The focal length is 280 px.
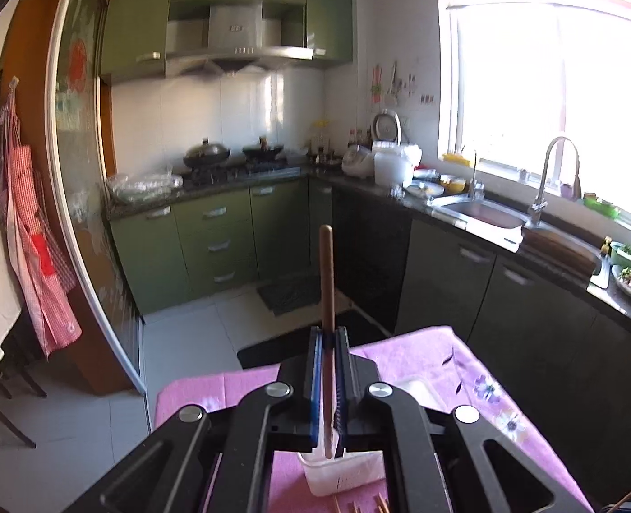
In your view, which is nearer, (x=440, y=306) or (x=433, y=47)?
(x=440, y=306)

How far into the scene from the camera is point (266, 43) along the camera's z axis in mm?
1692

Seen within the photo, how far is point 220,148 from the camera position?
1.599 m

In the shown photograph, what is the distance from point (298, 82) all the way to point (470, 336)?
7.178 feet

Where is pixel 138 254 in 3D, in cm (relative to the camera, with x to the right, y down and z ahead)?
(-104.6, -2.4, 140.3)

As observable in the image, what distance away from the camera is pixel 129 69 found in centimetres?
108.7

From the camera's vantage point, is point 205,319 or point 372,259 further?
point 205,319

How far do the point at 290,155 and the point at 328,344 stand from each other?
2239mm

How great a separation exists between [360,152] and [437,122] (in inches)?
20.53

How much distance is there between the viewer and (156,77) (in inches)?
56.18

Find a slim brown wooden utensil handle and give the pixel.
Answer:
(327, 279)

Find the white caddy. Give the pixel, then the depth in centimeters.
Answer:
(343,473), 20.9 centimeters

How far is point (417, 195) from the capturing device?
117.7 centimetres

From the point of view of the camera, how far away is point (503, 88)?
1061 mm

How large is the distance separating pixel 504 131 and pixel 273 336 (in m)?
1.776

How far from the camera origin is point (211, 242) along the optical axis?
1.624m

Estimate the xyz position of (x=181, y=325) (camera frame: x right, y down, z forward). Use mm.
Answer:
(-871, 438, 1602)

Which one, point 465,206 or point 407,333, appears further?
point 407,333

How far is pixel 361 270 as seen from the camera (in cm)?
151.9
